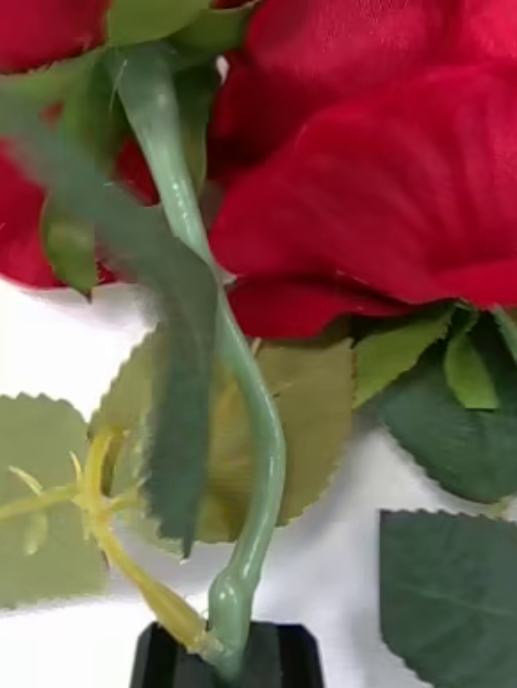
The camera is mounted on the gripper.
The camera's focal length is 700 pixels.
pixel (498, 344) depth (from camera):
5.3 inches
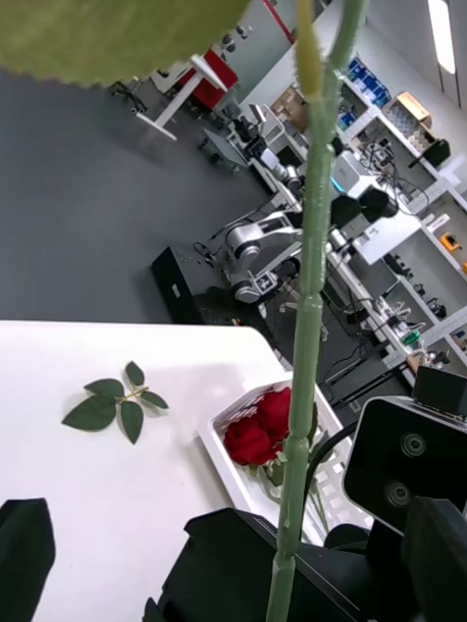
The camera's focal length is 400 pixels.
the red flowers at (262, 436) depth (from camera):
23.4 inches
